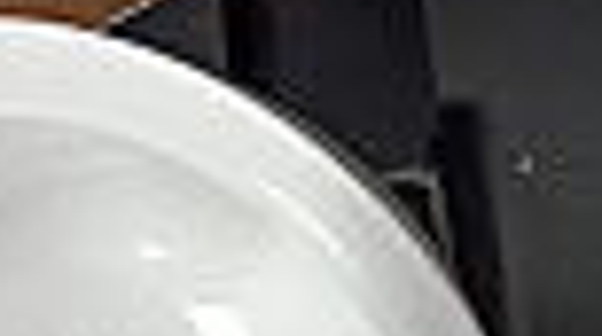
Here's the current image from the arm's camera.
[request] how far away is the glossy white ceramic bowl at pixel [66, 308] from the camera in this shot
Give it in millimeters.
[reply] Estimated at 171 mm.
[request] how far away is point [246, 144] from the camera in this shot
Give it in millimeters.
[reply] Estimated at 144 mm.
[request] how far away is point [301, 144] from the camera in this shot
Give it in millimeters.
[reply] Estimated at 140 mm.
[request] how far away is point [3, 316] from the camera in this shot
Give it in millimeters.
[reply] Estimated at 171 mm.
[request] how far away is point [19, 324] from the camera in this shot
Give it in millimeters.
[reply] Estimated at 171 mm.
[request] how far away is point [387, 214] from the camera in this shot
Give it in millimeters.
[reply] Estimated at 139 mm.
